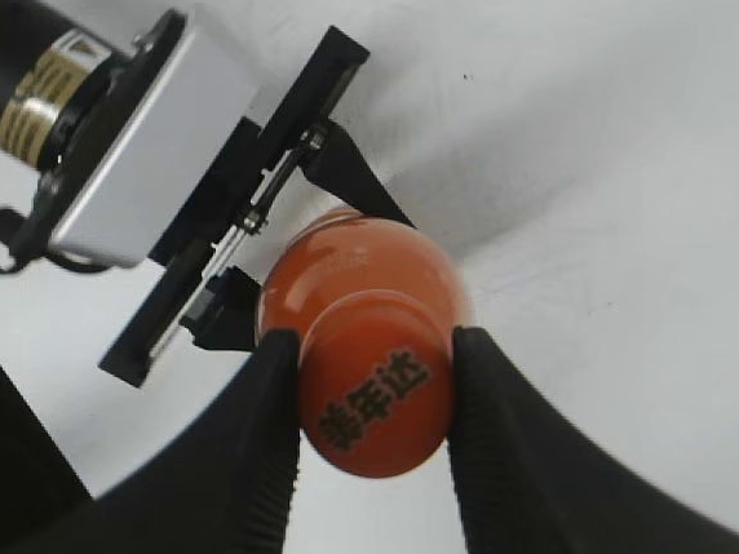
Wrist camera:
<question>distance from camera to point [106, 100]?
A. 49.8 centimeters
B. 16.3 centimeters
C. 28.4 centimeters
D. 87.0 centimeters</question>
<answer>B</answer>
<question>I wonder if point [385, 278] is further away from the camera than point [613, 39].
A. No
B. Yes</question>
<answer>A</answer>
<question>distance from point [693, 116] to point [385, 278]?
A. 55.8 centimeters
B. 27.3 centimeters
C. 13.3 centimeters</question>
<answer>B</answer>
<question>distance from camera to point [494, 181]?
A. 34.9 centimeters
B. 24.4 centimeters</question>
<answer>A</answer>
<question>How far is point [106, 100] to point [494, 181]?
A. 23.1 centimeters
B. 16.0 centimeters</question>
<answer>A</answer>
<question>Need the farther of point [693, 116] and point [547, 452] from the camera.
A. point [693, 116]
B. point [547, 452]</question>
<answer>A</answer>
